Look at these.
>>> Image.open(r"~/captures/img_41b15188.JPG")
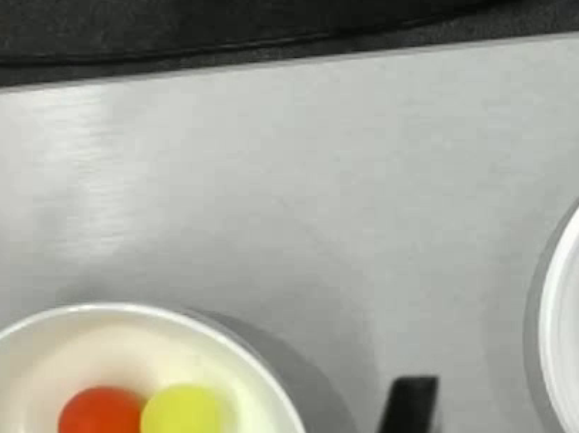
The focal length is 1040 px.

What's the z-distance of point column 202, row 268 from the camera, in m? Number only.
0.554

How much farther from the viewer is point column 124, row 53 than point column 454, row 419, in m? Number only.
0.747

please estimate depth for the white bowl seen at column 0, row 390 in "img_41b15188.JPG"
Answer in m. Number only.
0.538

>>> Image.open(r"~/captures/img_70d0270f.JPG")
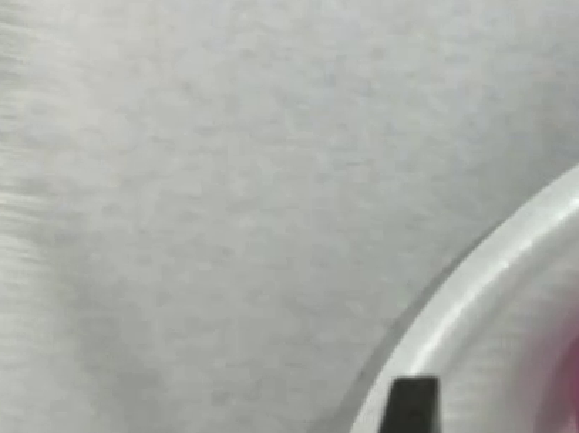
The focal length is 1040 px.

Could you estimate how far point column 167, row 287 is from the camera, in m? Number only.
0.217

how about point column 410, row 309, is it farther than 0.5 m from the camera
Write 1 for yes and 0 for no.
0

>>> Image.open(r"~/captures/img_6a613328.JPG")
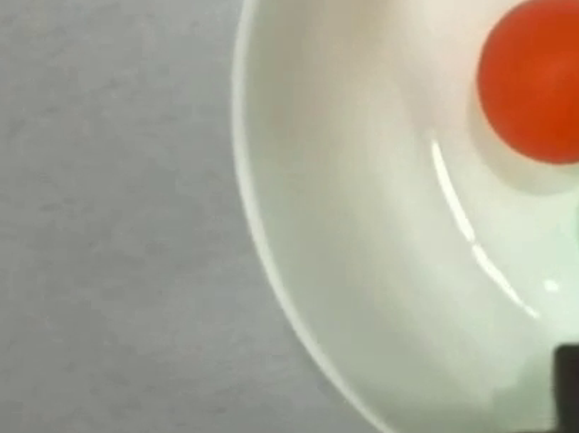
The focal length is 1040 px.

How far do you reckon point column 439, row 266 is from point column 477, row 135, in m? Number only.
0.035

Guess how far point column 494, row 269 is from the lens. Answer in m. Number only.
0.266

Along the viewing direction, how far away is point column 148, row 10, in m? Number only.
0.298

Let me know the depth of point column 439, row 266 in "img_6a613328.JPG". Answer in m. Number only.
0.262

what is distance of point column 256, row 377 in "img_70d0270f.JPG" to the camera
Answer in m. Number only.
0.215

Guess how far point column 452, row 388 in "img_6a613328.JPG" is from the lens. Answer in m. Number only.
0.244

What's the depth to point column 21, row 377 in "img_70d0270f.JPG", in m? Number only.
0.223

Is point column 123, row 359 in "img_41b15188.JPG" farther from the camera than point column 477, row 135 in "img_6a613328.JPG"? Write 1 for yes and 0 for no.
1

